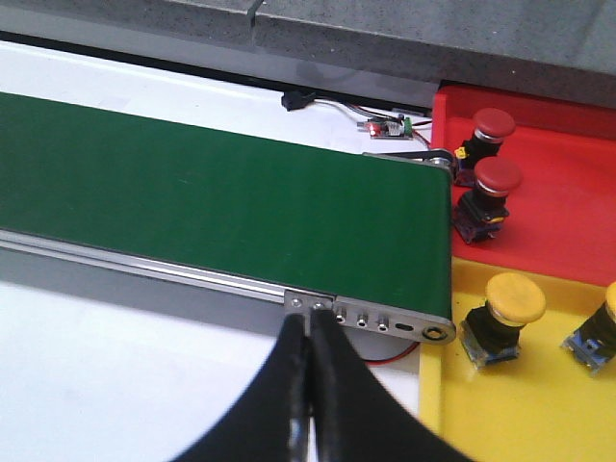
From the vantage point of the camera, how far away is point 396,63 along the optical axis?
1.720ft

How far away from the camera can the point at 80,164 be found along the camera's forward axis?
1.263 ft

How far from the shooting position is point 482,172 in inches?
15.39

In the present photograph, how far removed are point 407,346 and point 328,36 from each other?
1.111 ft

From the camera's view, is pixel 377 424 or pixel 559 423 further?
pixel 559 423

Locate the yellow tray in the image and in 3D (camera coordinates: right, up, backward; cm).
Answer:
(539, 415), at (16.4, -13.7, -33.5)

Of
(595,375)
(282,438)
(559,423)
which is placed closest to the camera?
(282,438)

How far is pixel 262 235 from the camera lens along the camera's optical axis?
0.342m

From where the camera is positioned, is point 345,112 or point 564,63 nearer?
point 564,63

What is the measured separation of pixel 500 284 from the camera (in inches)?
12.46

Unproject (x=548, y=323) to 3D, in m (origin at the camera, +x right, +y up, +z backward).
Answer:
(0.197, -0.084, -0.387)

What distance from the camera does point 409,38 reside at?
504 mm

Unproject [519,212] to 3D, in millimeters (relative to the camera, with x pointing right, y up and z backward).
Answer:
(209, 7, -465)

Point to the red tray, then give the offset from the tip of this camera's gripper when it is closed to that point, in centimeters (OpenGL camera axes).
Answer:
[569, 192], offset (26.5, 5.9, -36.8)

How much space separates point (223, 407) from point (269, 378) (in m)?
0.269

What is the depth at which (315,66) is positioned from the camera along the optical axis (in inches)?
22.30

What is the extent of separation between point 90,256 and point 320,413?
0.290 m

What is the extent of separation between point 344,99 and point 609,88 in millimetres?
281

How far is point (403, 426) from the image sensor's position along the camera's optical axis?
6.9 centimetres
